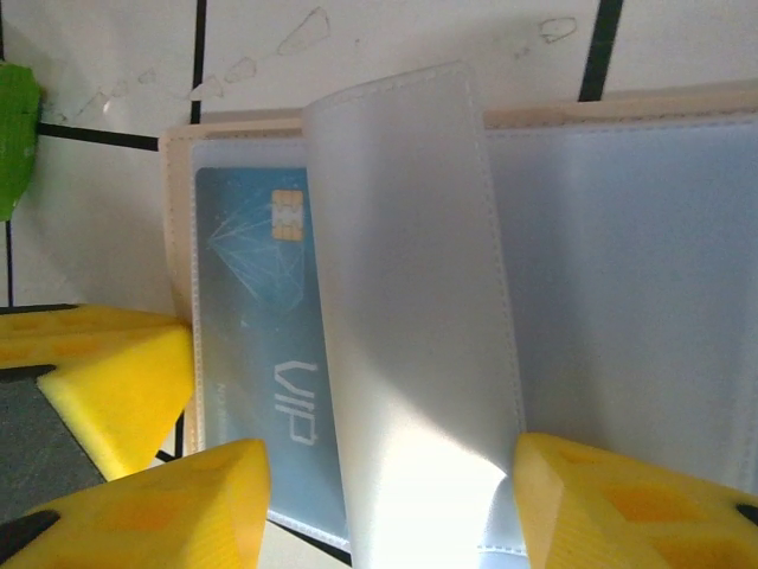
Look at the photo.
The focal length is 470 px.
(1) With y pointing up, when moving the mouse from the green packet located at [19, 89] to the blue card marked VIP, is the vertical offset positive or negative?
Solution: Negative
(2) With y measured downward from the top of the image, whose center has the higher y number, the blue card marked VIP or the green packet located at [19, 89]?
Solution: The blue card marked VIP
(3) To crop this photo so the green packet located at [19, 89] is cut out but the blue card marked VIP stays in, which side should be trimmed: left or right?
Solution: Left
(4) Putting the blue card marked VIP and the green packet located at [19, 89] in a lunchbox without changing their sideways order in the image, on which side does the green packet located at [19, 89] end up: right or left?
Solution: Left
